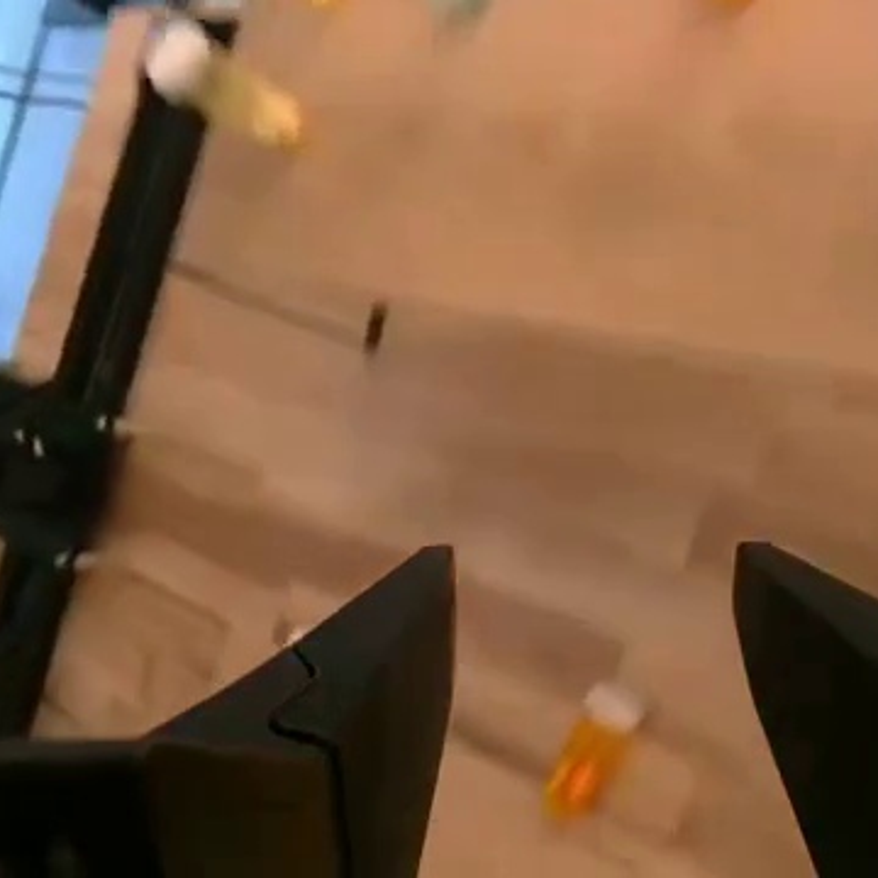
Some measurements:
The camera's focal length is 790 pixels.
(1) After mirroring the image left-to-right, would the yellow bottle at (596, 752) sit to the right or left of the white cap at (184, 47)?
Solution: left
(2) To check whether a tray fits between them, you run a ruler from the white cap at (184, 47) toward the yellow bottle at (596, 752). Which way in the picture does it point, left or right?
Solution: right
